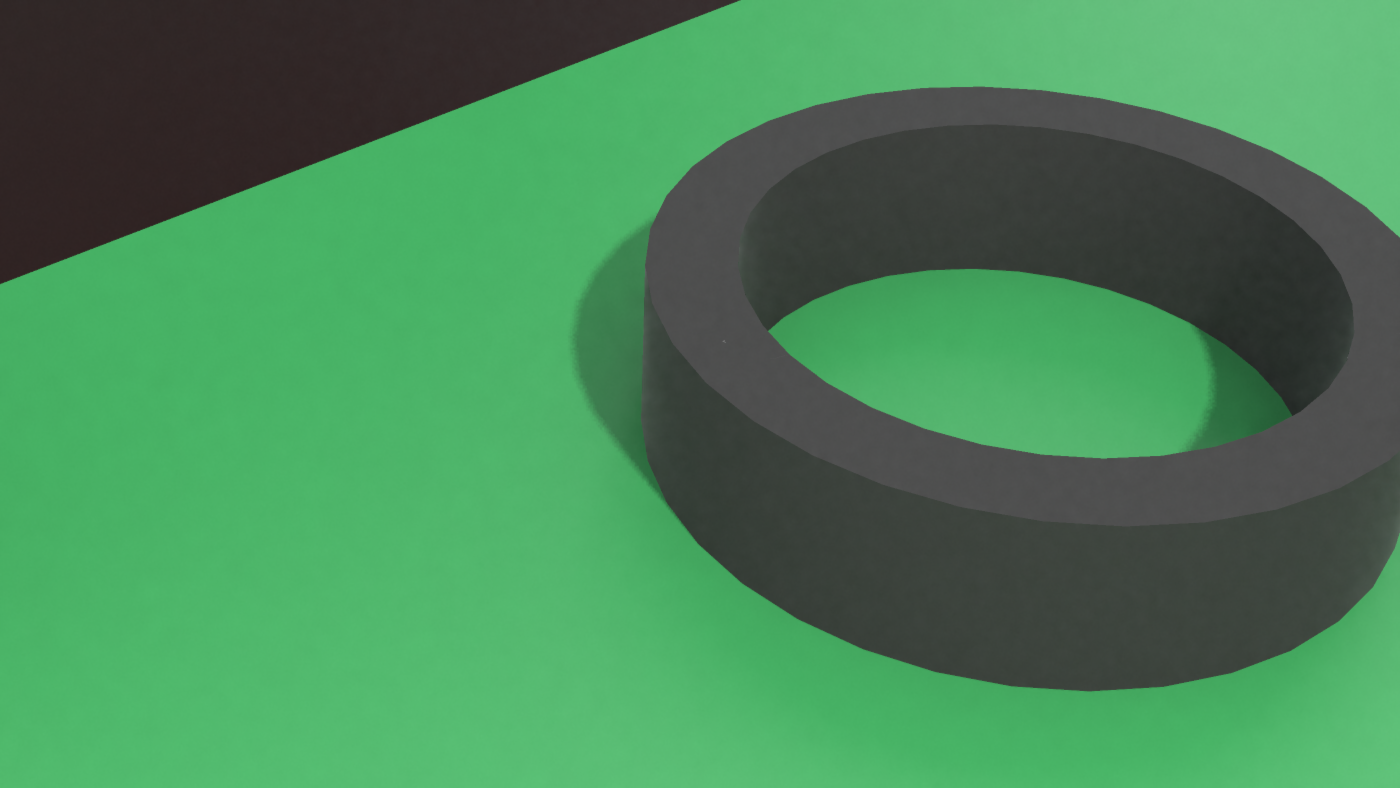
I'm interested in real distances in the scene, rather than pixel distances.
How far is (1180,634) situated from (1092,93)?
145 millimetres

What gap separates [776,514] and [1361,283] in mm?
83

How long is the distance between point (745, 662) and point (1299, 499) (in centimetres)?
6.3

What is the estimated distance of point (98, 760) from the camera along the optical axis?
204mm

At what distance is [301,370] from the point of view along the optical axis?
0.856 feet

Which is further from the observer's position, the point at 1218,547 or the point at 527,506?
the point at 527,506

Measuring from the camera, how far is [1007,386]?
0.264m

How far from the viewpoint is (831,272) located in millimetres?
279

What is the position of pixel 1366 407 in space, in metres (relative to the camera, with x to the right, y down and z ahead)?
(0.076, 0.002, 0.222)

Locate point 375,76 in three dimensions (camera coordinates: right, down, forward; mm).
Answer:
(-120, -117, 720)

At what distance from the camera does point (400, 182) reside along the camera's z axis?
0.991 feet

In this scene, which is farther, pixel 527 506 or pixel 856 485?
pixel 527 506

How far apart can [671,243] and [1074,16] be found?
0.477 ft

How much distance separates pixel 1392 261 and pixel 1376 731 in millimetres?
65

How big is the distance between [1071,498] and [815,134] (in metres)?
0.082

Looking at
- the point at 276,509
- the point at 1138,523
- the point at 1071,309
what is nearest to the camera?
the point at 1138,523

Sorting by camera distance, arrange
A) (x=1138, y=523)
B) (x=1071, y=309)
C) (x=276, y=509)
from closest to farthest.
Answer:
1. (x=1138, y=523)
2. (x=276, y=509)
3. (x=1071, y=309)

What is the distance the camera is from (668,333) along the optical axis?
0.229 m

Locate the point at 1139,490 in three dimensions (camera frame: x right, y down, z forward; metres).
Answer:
(0.047, 0.010, 0.208)

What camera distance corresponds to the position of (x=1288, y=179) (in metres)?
0.264

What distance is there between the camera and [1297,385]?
0.259m

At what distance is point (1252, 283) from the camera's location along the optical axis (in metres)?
0.266
